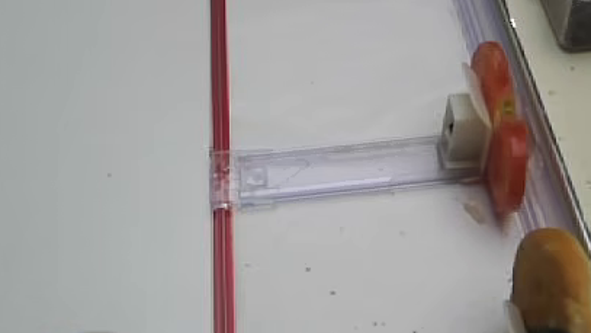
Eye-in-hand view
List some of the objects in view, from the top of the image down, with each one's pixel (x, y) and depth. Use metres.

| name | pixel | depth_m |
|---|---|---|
| red tomato slice | [490, 63] | 0.371 |
| red tomato slice | [506, 167] | 0.349 |
| clear plastic strip | [240, 179] | 0.409 |

